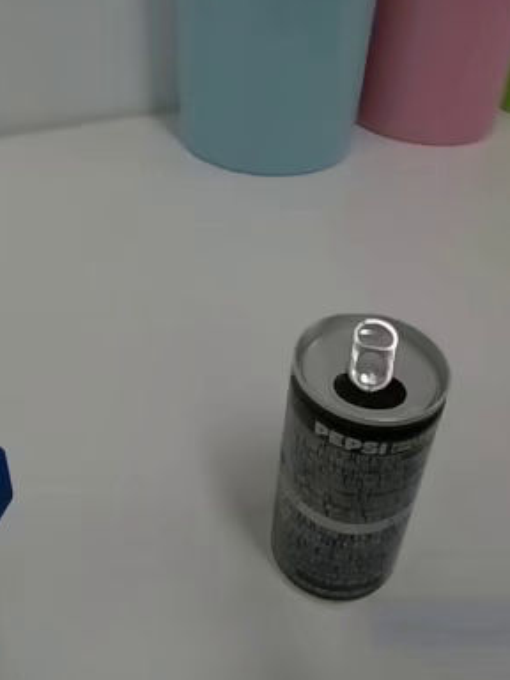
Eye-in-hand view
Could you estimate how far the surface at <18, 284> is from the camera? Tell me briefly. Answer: About 16.7 inches from the camera.
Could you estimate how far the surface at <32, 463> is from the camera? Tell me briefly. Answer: About 12.5 inches from the camera.
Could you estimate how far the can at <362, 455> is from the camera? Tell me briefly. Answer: About 8.7 inches from the camera.
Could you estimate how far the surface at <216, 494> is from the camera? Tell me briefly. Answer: About 12.2 inches from the camera.
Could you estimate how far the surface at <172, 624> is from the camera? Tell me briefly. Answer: About 10.5 inches from the camera.
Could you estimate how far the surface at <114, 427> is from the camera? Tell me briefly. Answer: About 13.3 inches from the camera.
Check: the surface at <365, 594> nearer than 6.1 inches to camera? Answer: nope
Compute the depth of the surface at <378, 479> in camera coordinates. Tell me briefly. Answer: About 9.0 inches from the camera.
